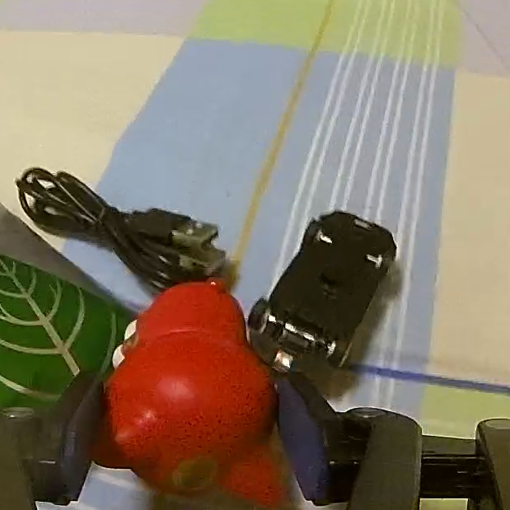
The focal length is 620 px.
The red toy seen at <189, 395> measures 3cm across.
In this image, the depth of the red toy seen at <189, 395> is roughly 12cm.
